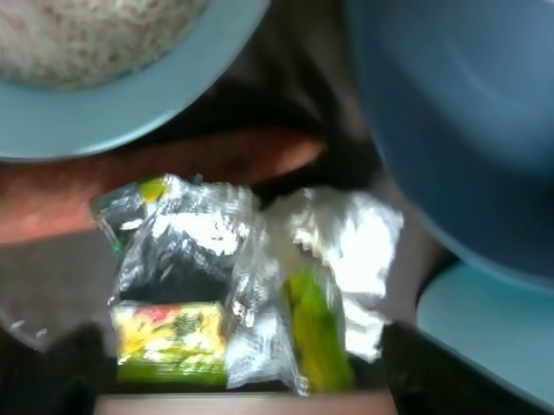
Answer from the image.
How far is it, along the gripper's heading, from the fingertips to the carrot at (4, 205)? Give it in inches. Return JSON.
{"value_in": 1.4}

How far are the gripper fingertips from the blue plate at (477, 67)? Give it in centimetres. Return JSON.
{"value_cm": 11.9}

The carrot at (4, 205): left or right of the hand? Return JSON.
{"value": "left"}

